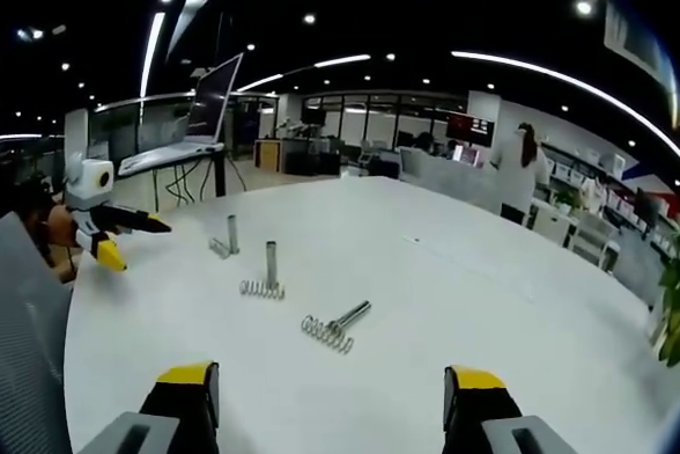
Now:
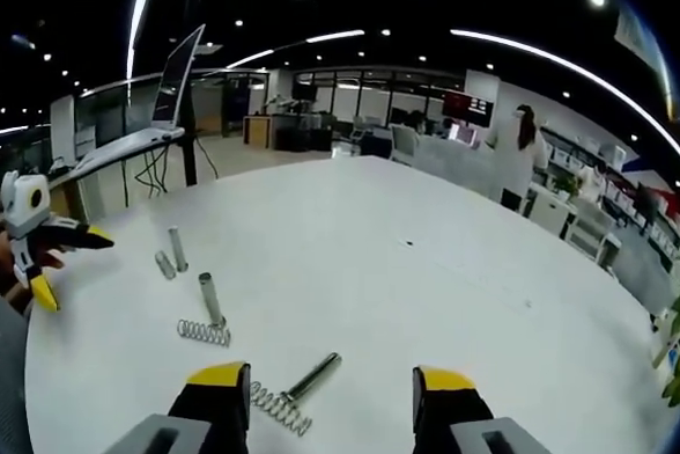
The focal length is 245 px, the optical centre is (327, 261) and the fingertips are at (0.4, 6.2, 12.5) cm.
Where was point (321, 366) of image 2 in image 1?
[358, 308]
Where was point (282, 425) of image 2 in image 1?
[331, 347]
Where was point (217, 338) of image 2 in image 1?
[274, 294]
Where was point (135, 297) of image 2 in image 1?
[193, 269]
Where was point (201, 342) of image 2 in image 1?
[260, 297]
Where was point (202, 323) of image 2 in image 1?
[262, 283]
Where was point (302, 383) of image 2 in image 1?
[346, 316]
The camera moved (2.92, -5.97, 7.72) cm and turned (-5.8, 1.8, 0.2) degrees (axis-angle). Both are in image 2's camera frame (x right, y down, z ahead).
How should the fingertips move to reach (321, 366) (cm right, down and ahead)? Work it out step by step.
Match in image 1: (358, 308)
Lens distortion: small
Corrected for the turn = (358, 308) rotated by (5.8, -1.8, -0.2) degrees = (350, 282)
Parallax in y = 282 - 366 = -84 px
Pixels from centre = 282 - 261 = 21 px
Depth = (focal length * move down - pixels from centre * move ahead) / parallax = (245 * (-5.97) - 21 * 7.72) / (-84) = (-1462.65 - 162.12) / (-84) = -1624.77 / (-84) = 19.3 cm
Right of the camera ≈ -0.5 cm
Down from the camera ≈ 8.8 cm
Offset = (right, down, depth) - fingertips = (-0.5, 8.8, 19.3) - (0.4, 6.2, 12.5) = (-0.9, 2.6, 6.8) cm
Between the fingers? no
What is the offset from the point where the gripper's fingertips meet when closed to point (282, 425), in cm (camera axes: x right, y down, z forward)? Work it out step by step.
Match in image 1: (331, 347)
Lens distortion: too large to triangulate
Estimated depth ≈ 14.5 cm
Right of the camera ≈ -3.2 cm
Down from the camera ≈ 11.7 cm
Offset = (right, down, depth) - fingertips = (-3.2, 11.7, 14.5) - (0.4, 6.2, 12.5) = (-3.6, 5.5, 2.0) cm
Between the fingers? no
